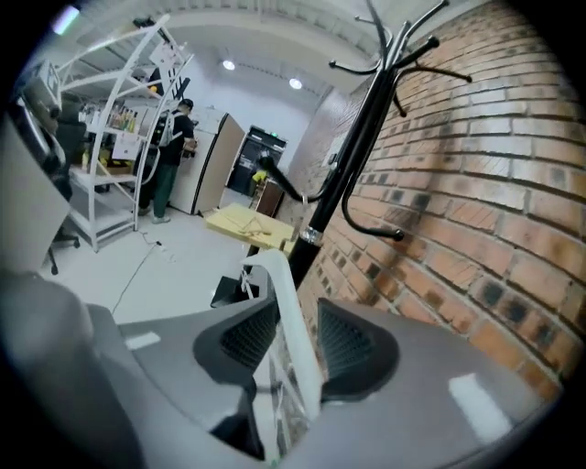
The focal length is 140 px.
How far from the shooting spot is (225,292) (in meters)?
1.120

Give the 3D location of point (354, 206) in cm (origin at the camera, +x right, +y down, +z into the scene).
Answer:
(25.8, -11.3, 57.7)

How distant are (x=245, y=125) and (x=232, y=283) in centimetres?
563.9

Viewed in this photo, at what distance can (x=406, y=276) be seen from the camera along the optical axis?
277mm

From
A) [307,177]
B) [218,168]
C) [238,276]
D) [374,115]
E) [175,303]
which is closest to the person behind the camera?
[374,115]

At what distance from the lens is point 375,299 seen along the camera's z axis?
33.5 cm

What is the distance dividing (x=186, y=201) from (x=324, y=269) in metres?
2.419

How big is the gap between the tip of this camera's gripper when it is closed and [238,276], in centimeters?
153.7

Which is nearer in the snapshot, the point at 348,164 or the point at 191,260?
the point at 348,164

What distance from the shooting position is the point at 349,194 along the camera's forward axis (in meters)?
0.225

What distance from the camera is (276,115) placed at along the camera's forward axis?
14.329 feet

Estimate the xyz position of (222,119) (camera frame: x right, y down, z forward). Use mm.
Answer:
(-1117, -1707, 1614)

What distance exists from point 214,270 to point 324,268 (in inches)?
48.50

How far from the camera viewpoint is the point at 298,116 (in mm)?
4496

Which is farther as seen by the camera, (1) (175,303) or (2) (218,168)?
(2) (218,168)

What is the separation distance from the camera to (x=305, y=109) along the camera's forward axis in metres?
4.400

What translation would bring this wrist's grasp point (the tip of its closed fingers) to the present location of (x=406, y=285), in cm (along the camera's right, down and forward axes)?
(27.2, 7.5, 16.4)

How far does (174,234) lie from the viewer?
1436 mm

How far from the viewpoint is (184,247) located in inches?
53.45

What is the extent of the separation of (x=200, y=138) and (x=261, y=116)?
3972 millimetres

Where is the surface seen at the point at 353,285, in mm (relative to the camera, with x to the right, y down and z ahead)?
(195, 179, 432)

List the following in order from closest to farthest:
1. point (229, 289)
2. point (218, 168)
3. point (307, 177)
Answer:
point (229, 289)
point (307, 177)
point (218, 168)

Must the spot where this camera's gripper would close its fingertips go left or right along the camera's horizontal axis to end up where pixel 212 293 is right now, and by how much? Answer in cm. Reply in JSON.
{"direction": "left", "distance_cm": 72.8}

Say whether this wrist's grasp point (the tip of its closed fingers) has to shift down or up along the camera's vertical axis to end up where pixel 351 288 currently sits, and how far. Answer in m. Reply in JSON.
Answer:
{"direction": "down", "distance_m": 0.138}

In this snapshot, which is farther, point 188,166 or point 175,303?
point 188,166

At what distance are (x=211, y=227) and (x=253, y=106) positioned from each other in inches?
235.03

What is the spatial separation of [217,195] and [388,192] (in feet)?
10.076
